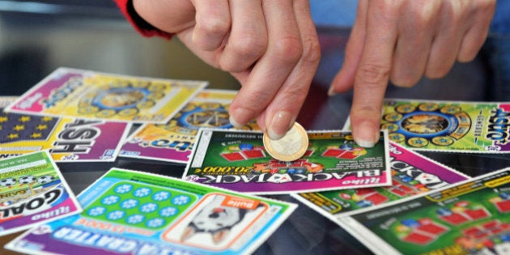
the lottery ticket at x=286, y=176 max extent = 10.2cm
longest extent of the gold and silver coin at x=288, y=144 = 2.3cm
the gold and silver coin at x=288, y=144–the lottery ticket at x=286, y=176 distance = 3.1cm
